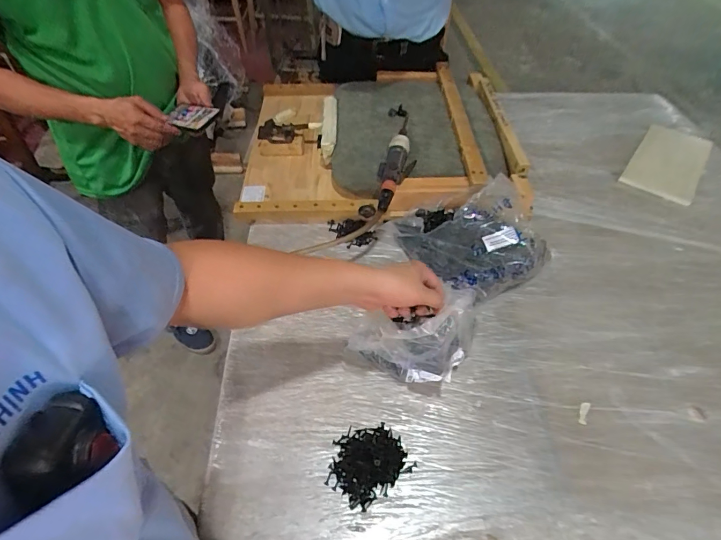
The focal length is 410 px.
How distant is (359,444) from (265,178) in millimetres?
643

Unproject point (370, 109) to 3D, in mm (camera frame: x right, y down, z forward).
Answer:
(24, -397, 1016)

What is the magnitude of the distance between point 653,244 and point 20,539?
1.003m

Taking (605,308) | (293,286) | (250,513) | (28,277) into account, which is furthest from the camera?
(605,308)

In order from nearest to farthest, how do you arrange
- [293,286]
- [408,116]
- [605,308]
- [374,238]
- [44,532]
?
1. [44,532]
2. [293,286]
3. [605,308]
4. [374,238]
5. [408,116]

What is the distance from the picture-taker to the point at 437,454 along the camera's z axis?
57.2 cm

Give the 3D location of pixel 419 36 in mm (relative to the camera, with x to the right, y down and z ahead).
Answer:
(164, -647, 1139)

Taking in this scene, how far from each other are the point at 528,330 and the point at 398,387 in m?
0.248

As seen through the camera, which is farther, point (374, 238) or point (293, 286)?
point (374, 238)

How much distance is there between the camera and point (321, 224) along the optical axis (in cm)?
86.9

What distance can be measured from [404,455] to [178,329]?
119.7 cm

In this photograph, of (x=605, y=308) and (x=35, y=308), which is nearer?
(x=35, y=308)

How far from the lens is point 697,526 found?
50.8 centimetres

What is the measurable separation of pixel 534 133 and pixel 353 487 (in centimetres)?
96.7

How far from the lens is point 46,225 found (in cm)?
22.4

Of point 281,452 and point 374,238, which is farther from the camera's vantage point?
point 374,238

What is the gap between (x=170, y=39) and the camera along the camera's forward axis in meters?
0.966

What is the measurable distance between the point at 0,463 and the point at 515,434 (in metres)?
0.572

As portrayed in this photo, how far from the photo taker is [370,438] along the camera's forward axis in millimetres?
584

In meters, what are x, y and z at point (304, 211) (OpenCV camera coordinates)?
(-0.116, -0.121, 0.860)

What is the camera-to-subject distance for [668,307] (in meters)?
0.709

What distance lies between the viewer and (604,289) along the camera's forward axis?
0.750 metres

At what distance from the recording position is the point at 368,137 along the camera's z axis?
0.948 metres
